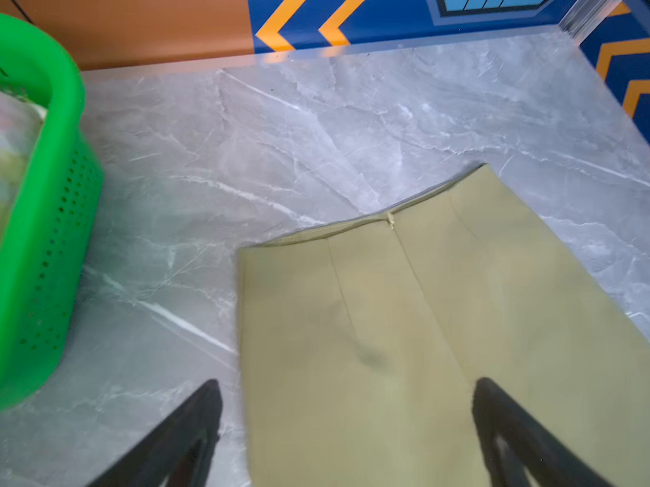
Is the plain olive-green cloth skirt positioned less than 86 mm from the arm's fingertips? (Y/N)
N.
